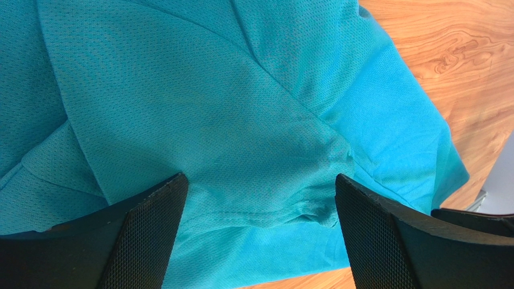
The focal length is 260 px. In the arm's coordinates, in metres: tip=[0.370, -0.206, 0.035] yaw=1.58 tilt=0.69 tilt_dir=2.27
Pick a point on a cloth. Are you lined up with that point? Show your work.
Cloth: pixel (258, 95)
Spot straight below the gripper: (247, 169)
Error right in the picture ≈ 0.009 m
Error up in the picture ≈ 0.044 m
Picture right, in the arm's axes = (cos(yaw), sin(yaw)) = (cos(1.58), sin(1.58)) = (-0.009, 1.000)
Picture up, in the arm's axes = (-sin(yaw), cos(yaw)) = (-1.000, -0.009)
Move = error right × picture right + error up × picture up = 0.009 × (-0.009, 1.000) + 0.044 × (-1.000, -0.009) = (-0.044, 0.009) m
New position = tip + move = (0.370, -0.206) + (-0.044, 0.009) = (0.326, -0.197) m
Distance to move = √((-0.044)² + 0.009²) = 0.045 m
Lined up (within 0.02 m)? 0.045 ≥ 0.02, so no
